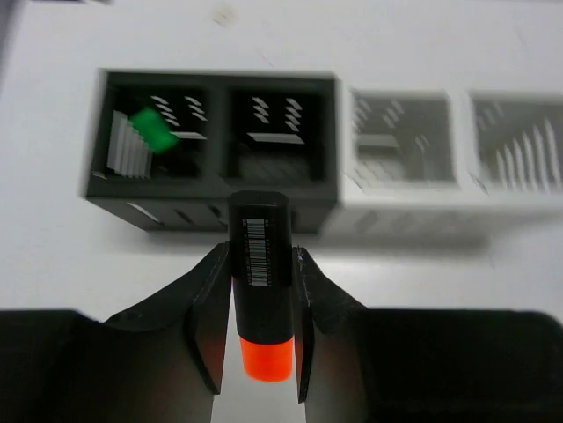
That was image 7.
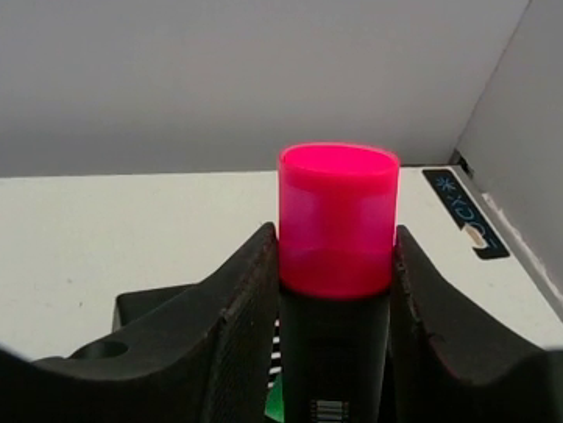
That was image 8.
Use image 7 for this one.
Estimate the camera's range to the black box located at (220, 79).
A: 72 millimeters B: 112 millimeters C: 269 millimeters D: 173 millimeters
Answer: C
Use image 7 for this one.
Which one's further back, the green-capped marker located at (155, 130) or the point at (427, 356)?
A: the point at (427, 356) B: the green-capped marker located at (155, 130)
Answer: B
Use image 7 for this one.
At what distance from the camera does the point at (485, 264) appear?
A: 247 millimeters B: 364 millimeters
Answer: B
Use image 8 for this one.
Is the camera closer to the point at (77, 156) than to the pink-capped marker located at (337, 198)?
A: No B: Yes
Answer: A
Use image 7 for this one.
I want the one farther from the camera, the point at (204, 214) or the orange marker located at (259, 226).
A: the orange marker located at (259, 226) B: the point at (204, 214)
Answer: B
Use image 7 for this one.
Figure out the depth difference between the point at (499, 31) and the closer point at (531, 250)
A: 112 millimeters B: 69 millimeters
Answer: B
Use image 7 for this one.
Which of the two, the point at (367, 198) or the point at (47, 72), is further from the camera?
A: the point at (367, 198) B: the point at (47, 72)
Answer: B
